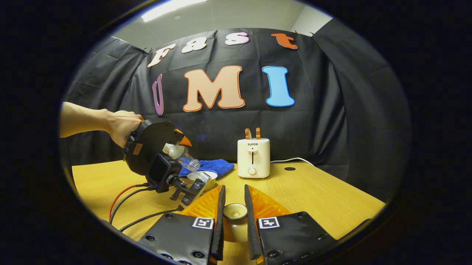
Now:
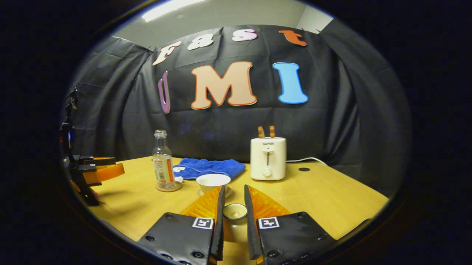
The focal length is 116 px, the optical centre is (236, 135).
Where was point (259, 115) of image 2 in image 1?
[247, 117]
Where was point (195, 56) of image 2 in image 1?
[188, 59]
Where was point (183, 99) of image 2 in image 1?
[176, 102]
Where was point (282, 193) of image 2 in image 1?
[267, 190]
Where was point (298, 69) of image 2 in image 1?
[286, 72]
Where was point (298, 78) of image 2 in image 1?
[286, 81]
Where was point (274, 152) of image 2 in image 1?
[258, 152]
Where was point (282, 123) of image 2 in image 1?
[269, 125]
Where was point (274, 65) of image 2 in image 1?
[263, 69]
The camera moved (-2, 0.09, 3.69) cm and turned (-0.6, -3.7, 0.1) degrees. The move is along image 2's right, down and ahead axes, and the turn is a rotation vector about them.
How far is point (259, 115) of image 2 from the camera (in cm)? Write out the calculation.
Match in image 1: (247, 117)
Lens distortion: small
With the camera's turn undone = (247, 117) rotated by (0.6, 3.7, -0.1) degrees = (255, 116)
Shift in x = 255 - 259 = -4 px, too small to triangulate
Depth by eye ≈ 59.7 cm
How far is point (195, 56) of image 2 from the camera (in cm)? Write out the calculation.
Match in image 1: (188, 59)
Lens distortion: too large to triangulate
Depth by eye ≈ 63.7 cm
